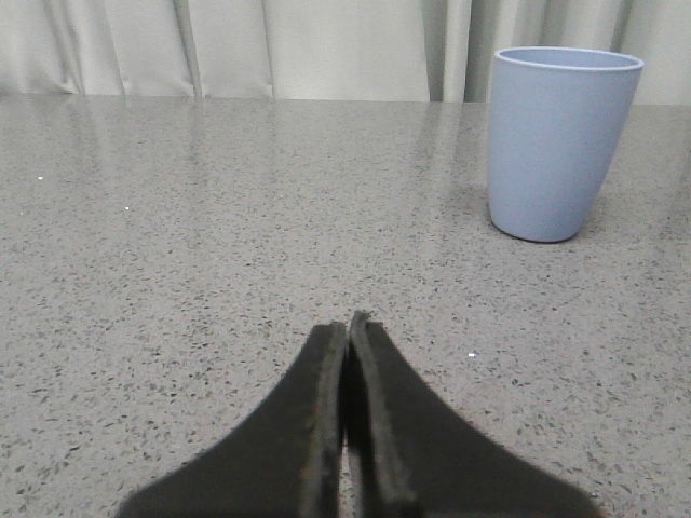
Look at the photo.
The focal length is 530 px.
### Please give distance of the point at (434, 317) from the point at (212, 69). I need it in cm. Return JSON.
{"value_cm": 49.2}

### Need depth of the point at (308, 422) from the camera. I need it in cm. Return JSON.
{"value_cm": 7.6}

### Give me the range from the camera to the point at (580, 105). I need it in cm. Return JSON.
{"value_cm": 27.2}

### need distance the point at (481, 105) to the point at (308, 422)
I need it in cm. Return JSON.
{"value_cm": 62.4}

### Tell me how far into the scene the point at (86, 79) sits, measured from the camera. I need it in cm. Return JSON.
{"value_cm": 64.4}

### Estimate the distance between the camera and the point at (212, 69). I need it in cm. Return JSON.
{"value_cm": 63.4}

